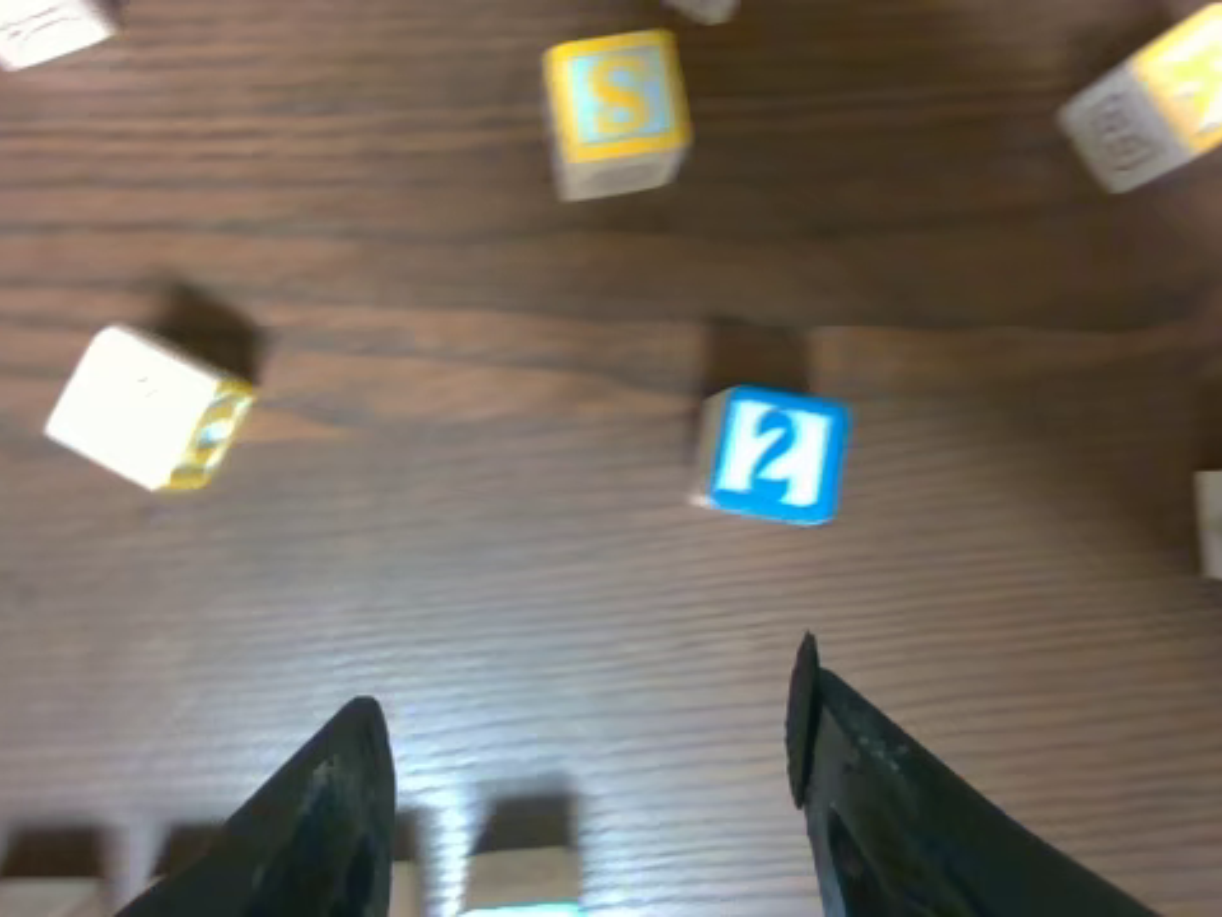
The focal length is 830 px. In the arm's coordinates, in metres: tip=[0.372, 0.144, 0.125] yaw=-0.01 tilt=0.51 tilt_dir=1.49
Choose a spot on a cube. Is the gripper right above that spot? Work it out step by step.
Cube: pixel (151, 408)
Spot straight below the gripper: (551, 621)
Error right in the picture ≈ -0.097 m
Error up in the picture ≈ 0.052 m
Picture right, in the arm's axes = (cos(yaw), sin(yaw)) = (cos(-0.01), sin(-0.01)) = (1.000, -0.010)
Picture up, in the arm's axes = (-sin(yaw), cos(yaw)) = (0.010, 1.000)
Move = error right × picture right + error up × picture up = -0.097 × (1.000, -0.010) + 0.052 × (0.010, 1.000) = (-0.096, 0.053) m
Target = tip + move = (0.372, 0.144) + (-0.096, 0.053) = (0.276, 0.197) m
Distance to move = √((-0.096)² + 0.053²) = 0.110 m
Lined up (within 0.02 m)? 0.110 ≥ 0.02, so no
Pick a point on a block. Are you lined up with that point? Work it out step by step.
Block: pixel (614, 92)
Spot straight below the gripper: (551, 621)
Error right in the picture ≈ 0.014 m
Error up in the picture ≈ 0.132 m
Picture right, in the arm's axes = (cos(yaw), sin(yaw)) = (cos(-0.01), sin(-0.01)) = (1.000, -0.010)
Picture up, in the arm's axes = (-sin(yaw), cos(yaw)) = (0.010, 1.000)
Move = error right × picture right + error up × picture up = 0.014 × (1.000, -0.010) + 0.132 × (0.010, 1.000) = (0.015, 0.132) m
Target = tip + move = (0.372, 0.144) + (0.015, 0.132) = (0.387, 0.276) m
Distance to move = √(0.015² + 0.132²) = 0.133 m
Lined up (within 0.02 m)? 0.133 ≥ 0.02, so no
